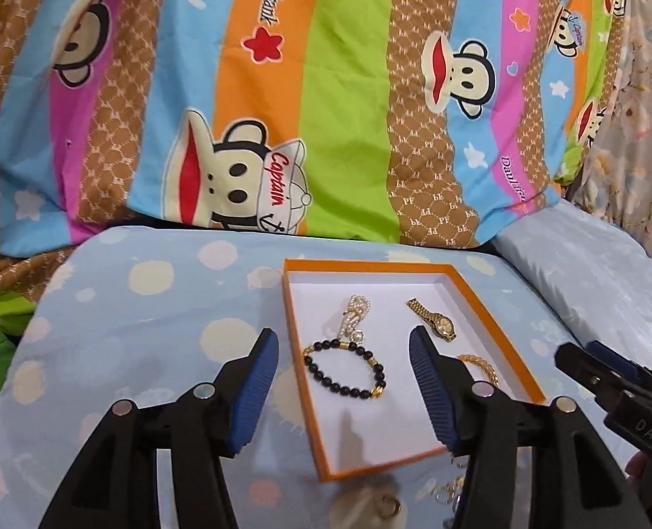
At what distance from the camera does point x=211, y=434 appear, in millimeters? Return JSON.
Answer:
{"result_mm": 64}
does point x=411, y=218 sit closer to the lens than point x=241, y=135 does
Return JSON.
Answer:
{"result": false}
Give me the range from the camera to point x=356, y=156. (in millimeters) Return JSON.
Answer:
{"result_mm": 428}
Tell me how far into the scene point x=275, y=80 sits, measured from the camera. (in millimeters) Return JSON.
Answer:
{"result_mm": 375}
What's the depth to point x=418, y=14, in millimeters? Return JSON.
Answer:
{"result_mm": 399}
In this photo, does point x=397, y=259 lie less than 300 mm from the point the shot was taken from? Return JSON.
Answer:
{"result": false}
